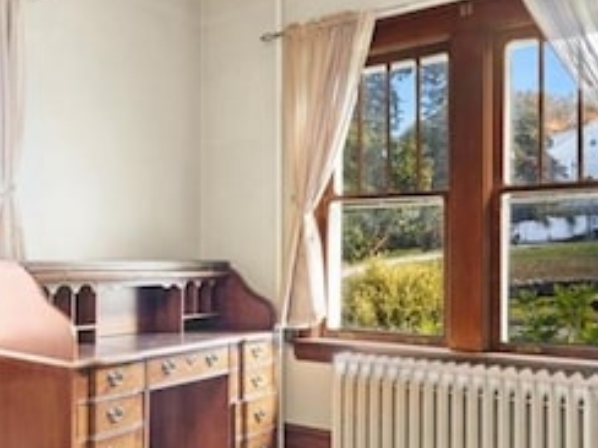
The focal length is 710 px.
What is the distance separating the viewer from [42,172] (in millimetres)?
3386

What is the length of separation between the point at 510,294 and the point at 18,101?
251 cm

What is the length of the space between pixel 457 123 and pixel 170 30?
5.83ft

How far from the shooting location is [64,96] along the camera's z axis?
139 inches

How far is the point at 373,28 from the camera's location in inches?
150

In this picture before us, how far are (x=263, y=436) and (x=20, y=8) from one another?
248 cm

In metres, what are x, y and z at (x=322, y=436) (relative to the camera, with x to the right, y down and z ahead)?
(0.11, 1.17, 3.88)

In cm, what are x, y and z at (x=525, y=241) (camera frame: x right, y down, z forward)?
(105, 9, 354)

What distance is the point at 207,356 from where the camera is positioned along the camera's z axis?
10.9 feet

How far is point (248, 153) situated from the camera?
422cm

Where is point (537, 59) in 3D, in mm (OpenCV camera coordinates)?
(1078, -756, 3504)

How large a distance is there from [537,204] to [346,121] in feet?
3.35

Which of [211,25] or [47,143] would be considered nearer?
[47,143]

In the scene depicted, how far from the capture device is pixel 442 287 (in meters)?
3.68

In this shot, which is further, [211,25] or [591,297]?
[211,25]

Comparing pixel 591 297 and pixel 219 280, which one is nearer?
pixel 591 297

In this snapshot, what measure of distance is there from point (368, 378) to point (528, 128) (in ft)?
4.61

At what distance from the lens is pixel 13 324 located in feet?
9.46

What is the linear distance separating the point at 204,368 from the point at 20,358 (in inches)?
34.0

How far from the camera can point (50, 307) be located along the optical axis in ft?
9.02

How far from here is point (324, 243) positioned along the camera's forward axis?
3983mm
